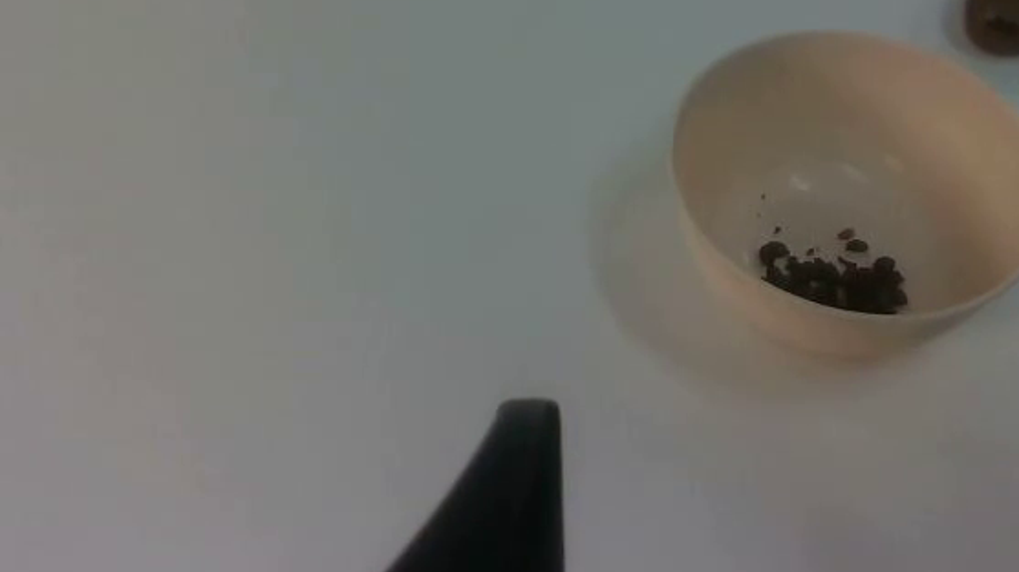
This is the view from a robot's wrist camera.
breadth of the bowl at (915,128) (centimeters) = 14.4
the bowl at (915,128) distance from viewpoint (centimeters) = 48.9
